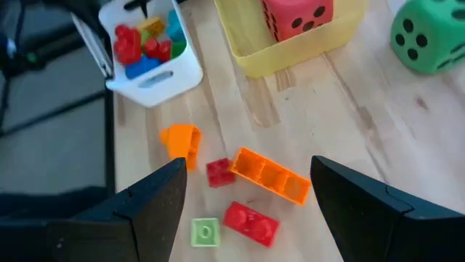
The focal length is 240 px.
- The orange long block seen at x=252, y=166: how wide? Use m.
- About 0.031 m.
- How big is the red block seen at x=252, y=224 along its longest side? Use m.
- About 0.059 m.
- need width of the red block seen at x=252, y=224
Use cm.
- About 2.8 cm.
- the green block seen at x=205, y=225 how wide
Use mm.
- About 35 mm.
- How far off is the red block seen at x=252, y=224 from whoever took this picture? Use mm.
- About 268 mm.
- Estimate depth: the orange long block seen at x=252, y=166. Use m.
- About 0.277 m.
